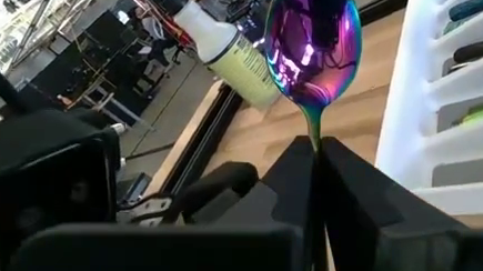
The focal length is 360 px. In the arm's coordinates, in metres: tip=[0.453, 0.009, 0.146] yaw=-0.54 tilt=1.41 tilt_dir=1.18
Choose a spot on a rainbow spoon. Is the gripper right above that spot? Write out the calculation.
Rainbow spoon: pixel (312, 37)
Going straight down, the gripper lands: below the image
Gap right in the image ≈ 0.019 m
Gap up in the image ≈ 0.017 m
Image right, in the arm's axes = (cos(yaw), sin(yaw)) = (cos(-0.54), sin(-0.54)) = (0.858, -0.514)
Image up, in the arm's axes = (-sin(yaw), cos(yaw)) = (0.514, 0.858)
Move = gap right · image right + gap up · image up = 0.019 · (0.858, -0.514) + 0.017 · (0.514, 0.858) = (0.025, 0.005) m
New position = tip + move = (0.453, 0.009) + (0.025, 0.005) = (0.478, 0.014) m
Distance to move = √(0.025² + 0.005²) = 0.025 m
Lined up (within 0.02 m)? 0.025 ≥ 0.02, so no
